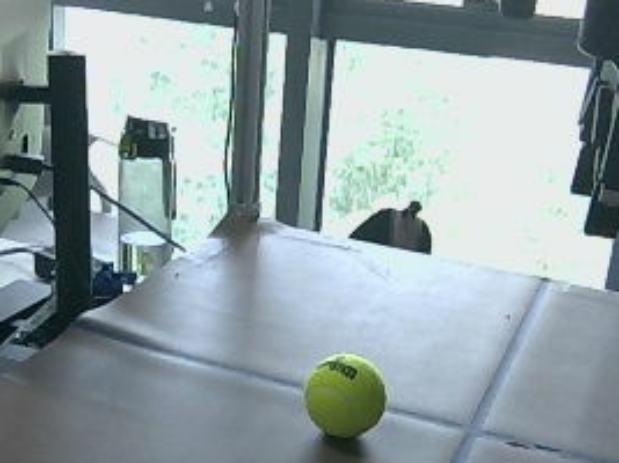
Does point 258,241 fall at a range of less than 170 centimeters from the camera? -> Yes
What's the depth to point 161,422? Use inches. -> 35 inches
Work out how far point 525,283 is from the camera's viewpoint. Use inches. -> 49 inches
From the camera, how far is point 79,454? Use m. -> 0.83 meters
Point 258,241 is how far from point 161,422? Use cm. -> 46 centimeters
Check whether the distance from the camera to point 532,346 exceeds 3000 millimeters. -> No
